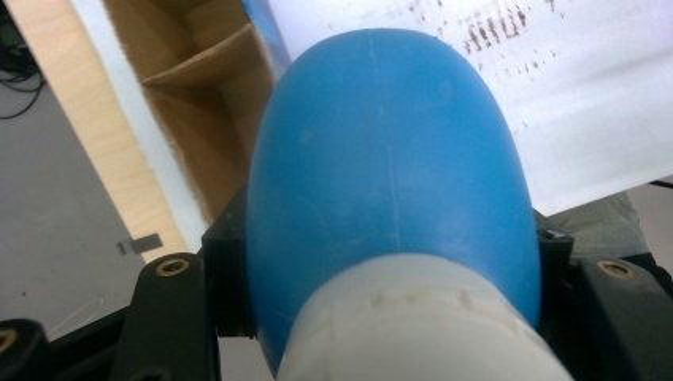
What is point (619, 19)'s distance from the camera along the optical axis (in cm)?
38.2

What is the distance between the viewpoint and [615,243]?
1.729 feet

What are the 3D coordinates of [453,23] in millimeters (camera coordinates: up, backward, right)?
(191, -390, 132)

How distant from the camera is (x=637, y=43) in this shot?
38.7 cm

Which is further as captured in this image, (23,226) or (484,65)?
(23,226)

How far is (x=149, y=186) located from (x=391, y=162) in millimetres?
476

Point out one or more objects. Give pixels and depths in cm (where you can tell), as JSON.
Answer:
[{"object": "bottle", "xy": [388, 173], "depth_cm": 6.8}, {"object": "box", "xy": [191, 88]}]

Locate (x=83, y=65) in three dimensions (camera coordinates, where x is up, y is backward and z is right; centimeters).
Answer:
(15.9, -43.4, -32.2)

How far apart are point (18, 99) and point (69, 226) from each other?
442 millimetres

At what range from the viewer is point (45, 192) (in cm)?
118.0

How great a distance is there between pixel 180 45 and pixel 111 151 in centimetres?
19.9

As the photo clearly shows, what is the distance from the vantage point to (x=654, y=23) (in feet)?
1.25

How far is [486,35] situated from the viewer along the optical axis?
0.39 meters

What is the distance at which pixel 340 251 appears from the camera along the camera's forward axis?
0.07 meters

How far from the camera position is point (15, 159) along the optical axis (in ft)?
3.81

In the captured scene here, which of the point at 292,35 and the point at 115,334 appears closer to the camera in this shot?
the point at 115,334

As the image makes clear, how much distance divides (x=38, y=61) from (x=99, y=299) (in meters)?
1.11

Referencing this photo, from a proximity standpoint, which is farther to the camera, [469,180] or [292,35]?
[292,35]
